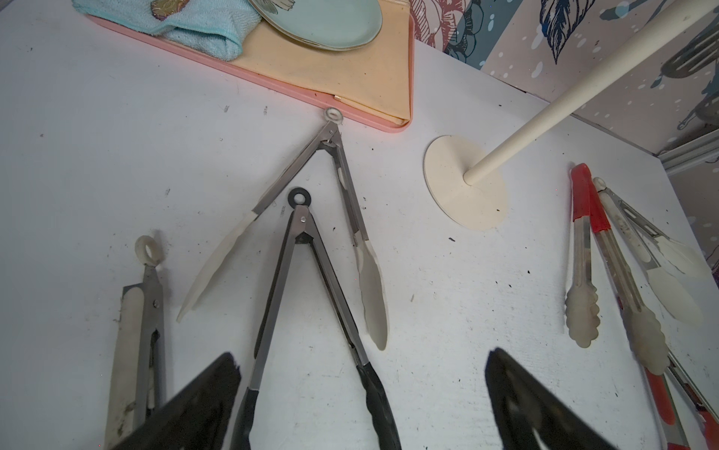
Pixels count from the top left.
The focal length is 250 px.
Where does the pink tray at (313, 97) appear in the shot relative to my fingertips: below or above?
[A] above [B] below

A

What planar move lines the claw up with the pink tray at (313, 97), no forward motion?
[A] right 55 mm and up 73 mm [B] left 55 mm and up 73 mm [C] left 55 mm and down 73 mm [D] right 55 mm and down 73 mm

B

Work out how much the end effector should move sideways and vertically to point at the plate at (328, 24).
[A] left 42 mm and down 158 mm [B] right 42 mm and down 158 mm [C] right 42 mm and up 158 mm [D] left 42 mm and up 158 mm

D

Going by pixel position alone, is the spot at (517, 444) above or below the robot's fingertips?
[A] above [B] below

B

